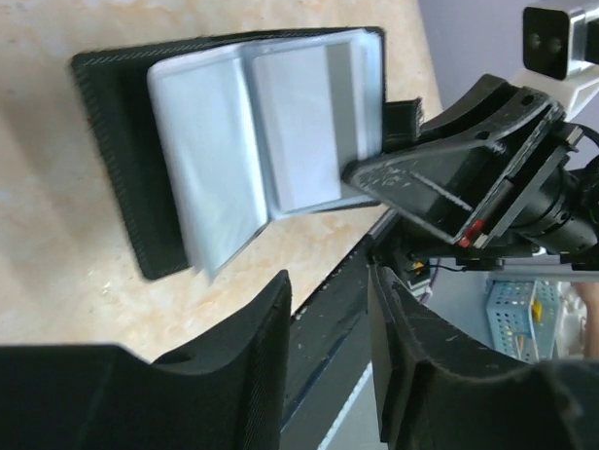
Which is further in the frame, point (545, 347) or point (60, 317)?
point (545, 347)

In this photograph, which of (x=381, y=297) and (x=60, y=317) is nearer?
(x=381, y=297)

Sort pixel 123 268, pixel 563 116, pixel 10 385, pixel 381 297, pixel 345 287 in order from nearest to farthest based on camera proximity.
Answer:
pixel 10 385 → pixel 381 297 → pixel 563 116 → pixel 123 268 → pixel 345 287

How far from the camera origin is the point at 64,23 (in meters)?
0.24

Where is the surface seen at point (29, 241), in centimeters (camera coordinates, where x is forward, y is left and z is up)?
(22.5, 13.7, -0.8)

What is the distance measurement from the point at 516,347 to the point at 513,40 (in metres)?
0.55

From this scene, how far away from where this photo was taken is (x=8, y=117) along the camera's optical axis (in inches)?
8.67

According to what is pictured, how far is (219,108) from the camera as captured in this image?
190 millimetres

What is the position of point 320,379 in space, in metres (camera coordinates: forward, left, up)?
(0.393, -0.020, -0.144)

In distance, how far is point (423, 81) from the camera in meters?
0.63

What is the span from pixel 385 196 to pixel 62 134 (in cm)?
18.2

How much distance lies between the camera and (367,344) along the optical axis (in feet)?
1.50

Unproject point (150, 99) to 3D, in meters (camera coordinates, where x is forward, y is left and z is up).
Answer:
(0.166, 0.057, 0.048)

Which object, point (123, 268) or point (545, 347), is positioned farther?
point (545, 347)

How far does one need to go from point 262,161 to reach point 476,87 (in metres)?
0.15

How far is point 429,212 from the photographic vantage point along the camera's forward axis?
0.841 ft

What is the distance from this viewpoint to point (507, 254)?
1.404 feet

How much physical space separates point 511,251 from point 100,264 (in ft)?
1.24

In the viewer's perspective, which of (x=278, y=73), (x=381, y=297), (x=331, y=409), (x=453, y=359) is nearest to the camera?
(x=453, y=359)

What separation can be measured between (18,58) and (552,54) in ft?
0.97

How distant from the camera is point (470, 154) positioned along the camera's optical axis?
9.48 inches

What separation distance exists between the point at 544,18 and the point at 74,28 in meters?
0.27

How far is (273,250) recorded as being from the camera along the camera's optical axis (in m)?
0.36
